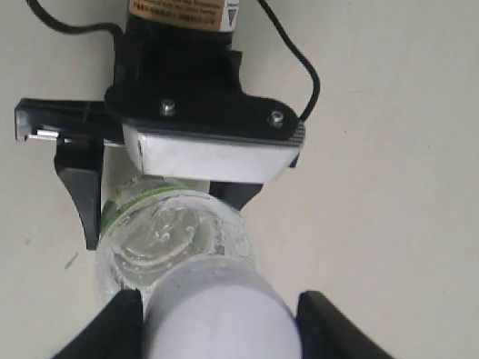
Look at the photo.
Is the separation between the label at <215, 15> and the tool tip below 0.2 metres? Return a boolean.
=> True
How far must the fingertips go to be at the white bottle cap at <232, 341>?
=> 0.031 metres
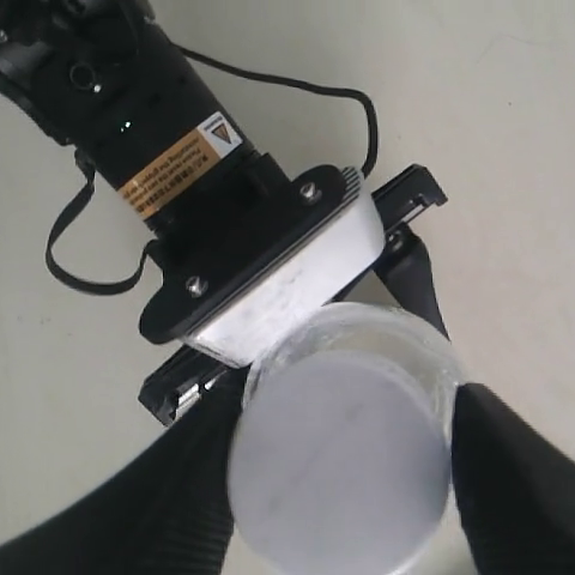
Is the separation between the label at <199, 150> and the tool tip below 0.09 metres? Return a boolean.
=> False
How far must the fingertips go to be at the white bottle cap at <340, 467>?
=> 0.020 metres
